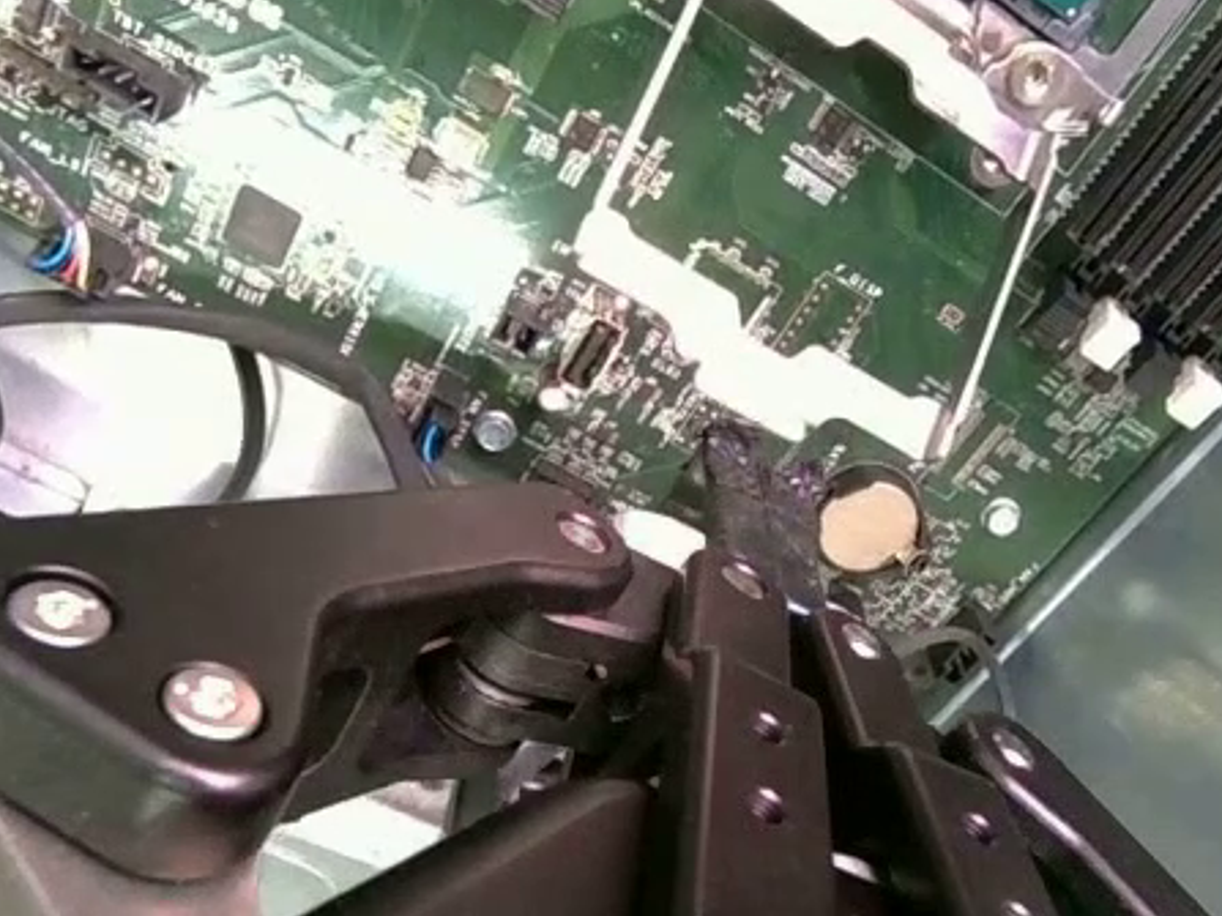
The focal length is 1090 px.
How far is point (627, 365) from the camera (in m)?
0.199
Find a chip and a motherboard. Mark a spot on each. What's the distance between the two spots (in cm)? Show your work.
Chip: at (258, 225), depth ≈ 18.4 cm
Motherboard: at (873, 198), depth ≈ 18.3 cm
Gap across the image ≈ 10.5 cm
Depth gap = 18.4 - 18.3 = 0.1 cm
Distance = √(gap across the image² + depth gap²) = √(10.5² + 0.1²) = 10.5 cm
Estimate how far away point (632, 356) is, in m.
0.198
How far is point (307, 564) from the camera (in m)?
0.089
